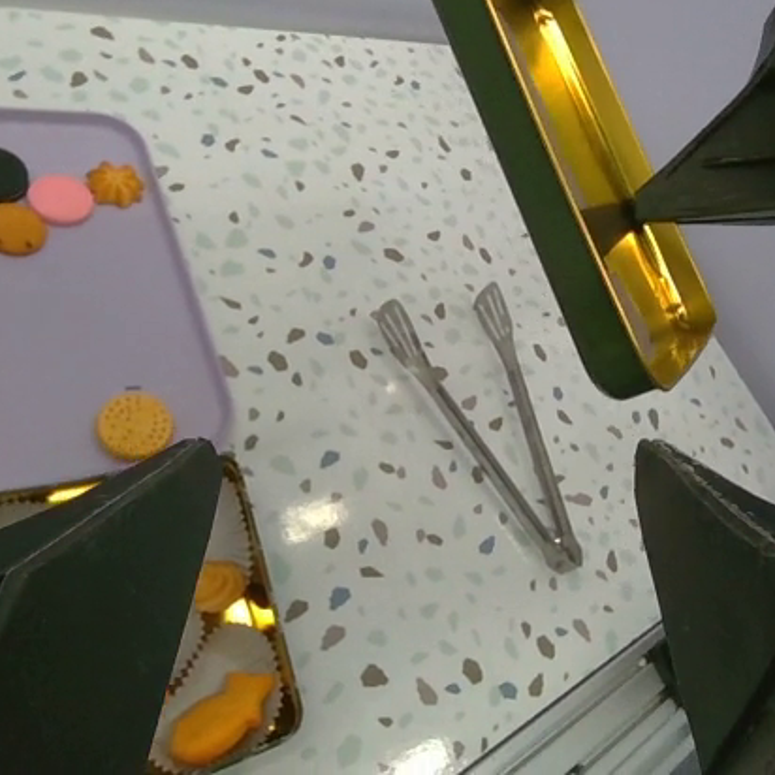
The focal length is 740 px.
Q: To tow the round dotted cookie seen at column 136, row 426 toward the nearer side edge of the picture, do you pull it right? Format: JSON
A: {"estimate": "no"}
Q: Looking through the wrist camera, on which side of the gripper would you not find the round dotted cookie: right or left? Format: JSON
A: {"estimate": "right"}
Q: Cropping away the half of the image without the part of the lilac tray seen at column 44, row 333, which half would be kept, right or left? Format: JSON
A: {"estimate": "left"}
